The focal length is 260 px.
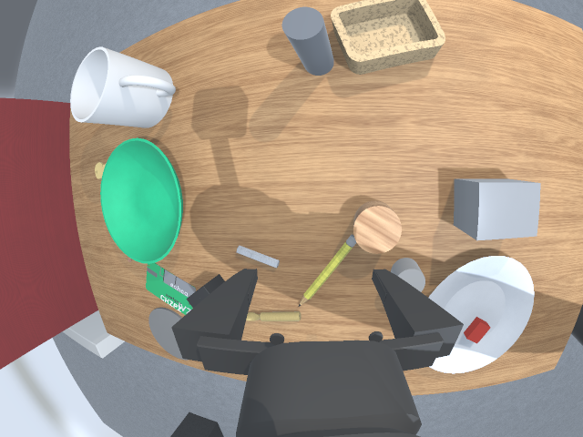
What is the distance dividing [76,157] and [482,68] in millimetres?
585

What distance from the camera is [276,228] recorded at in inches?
10.13

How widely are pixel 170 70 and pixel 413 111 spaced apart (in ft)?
0.909

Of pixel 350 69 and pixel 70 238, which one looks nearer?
pixel 350 69

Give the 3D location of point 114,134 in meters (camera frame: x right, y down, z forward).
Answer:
(-0.255, -0.121, 0.292)

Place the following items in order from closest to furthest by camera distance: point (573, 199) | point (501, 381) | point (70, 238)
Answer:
1. point (573, 199)
2. point (501, 381)
3. point (70, 238)

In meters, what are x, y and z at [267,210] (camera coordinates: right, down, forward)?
(-0.024, -0.008, 0.256)

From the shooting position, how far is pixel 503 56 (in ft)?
0.528

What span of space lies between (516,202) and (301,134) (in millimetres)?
199

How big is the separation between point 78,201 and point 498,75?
0.622 metres

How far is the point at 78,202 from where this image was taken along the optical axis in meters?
0.342

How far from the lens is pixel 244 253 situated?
10.34 inches

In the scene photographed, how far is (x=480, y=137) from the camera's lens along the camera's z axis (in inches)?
7.44

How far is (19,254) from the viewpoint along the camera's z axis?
30.2 cm

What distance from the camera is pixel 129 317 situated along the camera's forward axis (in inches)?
14.10

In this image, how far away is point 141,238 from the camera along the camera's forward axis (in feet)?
0.958
